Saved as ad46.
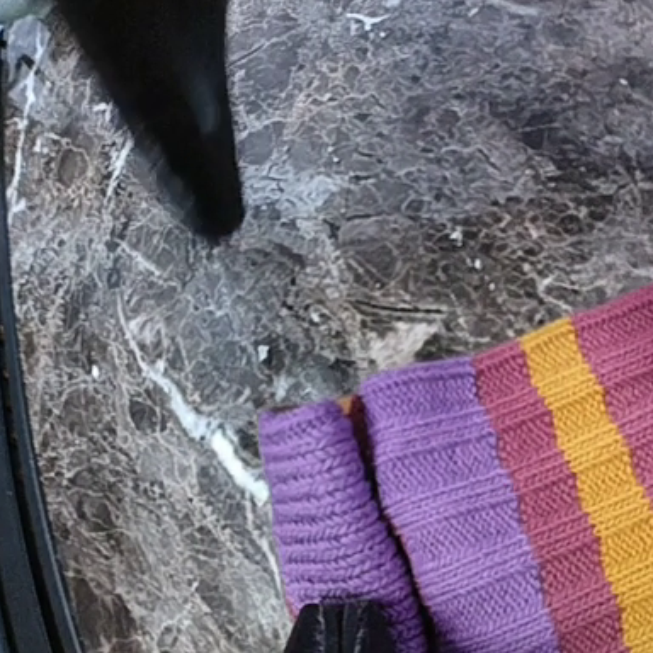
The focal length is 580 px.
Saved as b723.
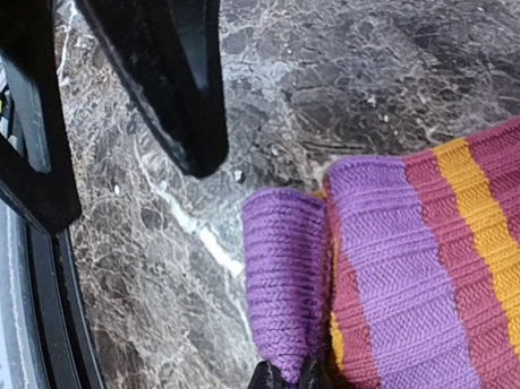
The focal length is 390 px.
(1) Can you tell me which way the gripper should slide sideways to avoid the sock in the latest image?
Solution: left
